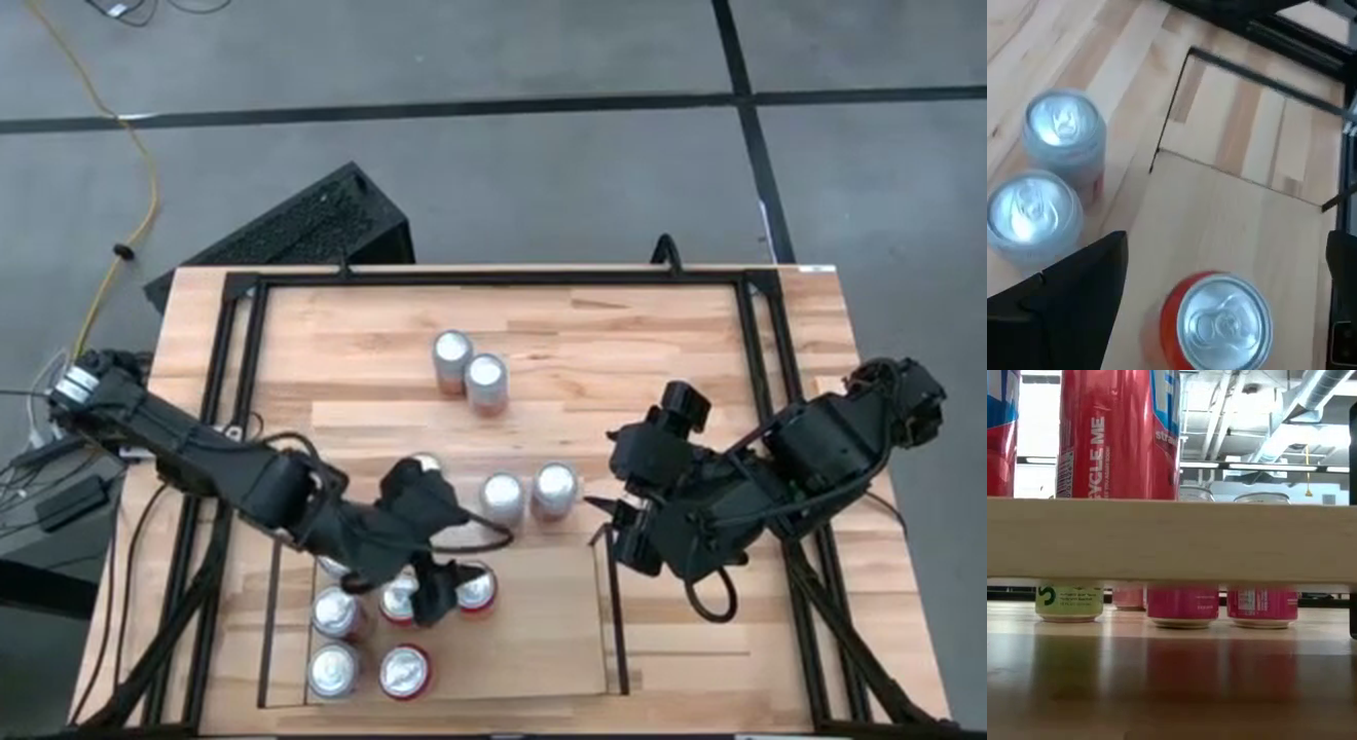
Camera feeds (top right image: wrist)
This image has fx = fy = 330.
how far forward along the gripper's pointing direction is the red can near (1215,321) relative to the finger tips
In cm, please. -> 6.1
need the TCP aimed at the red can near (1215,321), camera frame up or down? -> down
